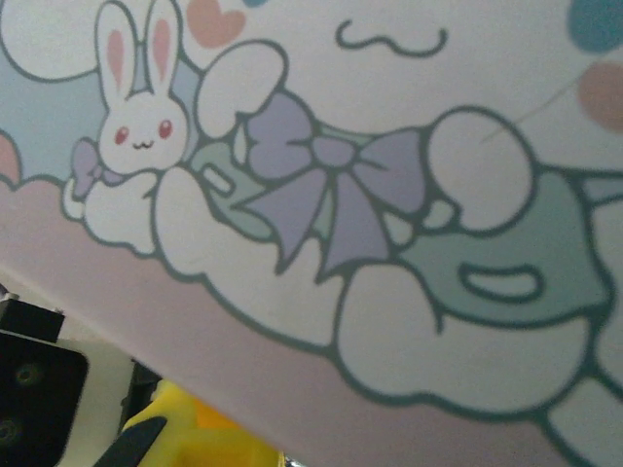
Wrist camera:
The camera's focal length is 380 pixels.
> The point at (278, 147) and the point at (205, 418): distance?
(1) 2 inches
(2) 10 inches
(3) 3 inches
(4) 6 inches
(1)
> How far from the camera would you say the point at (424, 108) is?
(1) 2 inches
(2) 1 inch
(1)
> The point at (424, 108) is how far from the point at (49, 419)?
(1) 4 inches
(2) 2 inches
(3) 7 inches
(3)
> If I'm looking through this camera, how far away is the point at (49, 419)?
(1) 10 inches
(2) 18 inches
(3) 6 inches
(3)
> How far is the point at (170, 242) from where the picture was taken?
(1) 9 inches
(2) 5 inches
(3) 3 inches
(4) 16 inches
(3)
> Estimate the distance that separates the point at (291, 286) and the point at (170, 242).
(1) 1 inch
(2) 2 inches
(1)
